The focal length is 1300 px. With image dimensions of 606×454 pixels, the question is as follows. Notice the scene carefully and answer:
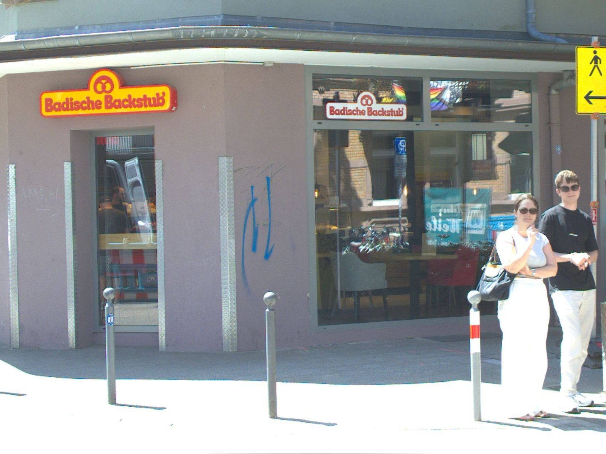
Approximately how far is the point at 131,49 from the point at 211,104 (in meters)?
1.31

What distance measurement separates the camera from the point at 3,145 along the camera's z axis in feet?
49.8

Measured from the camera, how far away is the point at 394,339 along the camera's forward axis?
14.3 meters

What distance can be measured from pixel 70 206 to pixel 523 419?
6.35 m

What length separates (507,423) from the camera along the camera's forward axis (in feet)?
31.4

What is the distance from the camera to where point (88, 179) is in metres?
14.2

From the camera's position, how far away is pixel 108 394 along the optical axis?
11385mm

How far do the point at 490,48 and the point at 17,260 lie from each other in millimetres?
5956

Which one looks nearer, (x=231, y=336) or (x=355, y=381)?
(x=355, y=381)

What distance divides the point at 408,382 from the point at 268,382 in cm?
125

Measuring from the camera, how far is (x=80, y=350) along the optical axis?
14133mm

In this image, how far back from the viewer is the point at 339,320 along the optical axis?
14781 millimetres

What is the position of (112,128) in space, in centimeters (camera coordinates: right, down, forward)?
(-205, -106, 1398)

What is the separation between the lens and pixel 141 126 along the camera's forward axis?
13.9 meters

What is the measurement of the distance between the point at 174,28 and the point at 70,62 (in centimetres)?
137

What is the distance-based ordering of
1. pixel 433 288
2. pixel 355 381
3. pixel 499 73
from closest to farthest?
1. pixel 355 381
2. pixel 499 73
3. pixel 433 288

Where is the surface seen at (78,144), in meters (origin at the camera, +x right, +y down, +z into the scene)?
(-2.45, -0.90, 14.21)

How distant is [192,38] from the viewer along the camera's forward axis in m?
13.8

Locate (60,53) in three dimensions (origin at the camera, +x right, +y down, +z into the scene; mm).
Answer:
(-2406, -1710, 12882)

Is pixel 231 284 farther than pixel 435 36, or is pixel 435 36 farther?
pixel 435 36

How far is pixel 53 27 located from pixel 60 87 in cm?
68

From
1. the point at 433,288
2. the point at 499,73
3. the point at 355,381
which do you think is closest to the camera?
the point at 355,381

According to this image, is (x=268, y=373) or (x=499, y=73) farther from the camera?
(x=499, y=73)
